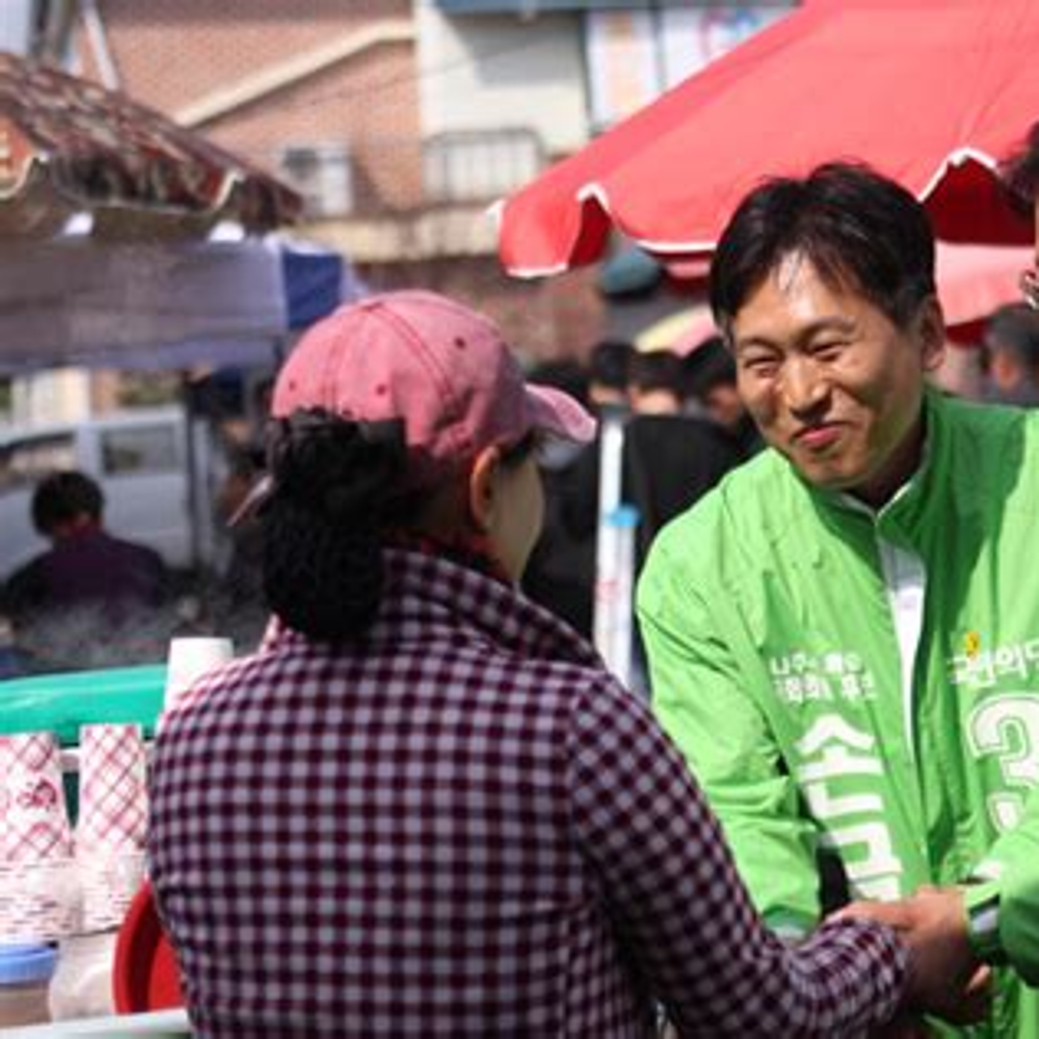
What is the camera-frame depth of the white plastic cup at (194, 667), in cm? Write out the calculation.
Edge pixels: (163, 700), (234, 644)
Physical span across the view ≈ 12.8 cm
Span in pixels = √((234 - 163)² + (700 - 644)²) = 90 px
Focal length ≈ 2960 px
Distance = focal length × physical span / span in pixels = 2960 × 12.8 / 90 = 421.0 cm
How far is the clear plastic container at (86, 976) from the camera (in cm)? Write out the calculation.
Edge pixels: (81, 935), (81, 1018)
Physical span across the view ≈ 11.0 cm
Span in pixels = 1018 - 935 = 83 px
Distance = focal length × physical span / span in pixels = 2960 × 11.0 / 83 = 392.3 cm
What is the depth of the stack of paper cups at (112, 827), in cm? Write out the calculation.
Edge pixels: (114, 724), (107, 931)
Physical span across the view ≈ 28.0 cm
Span in pixels = √((114 - 107)² + (931 - 724)²) = 207 px
Distance = focal length × physical span / span in pixels = 2960 × 28.0 / 207 = 400.4 cm
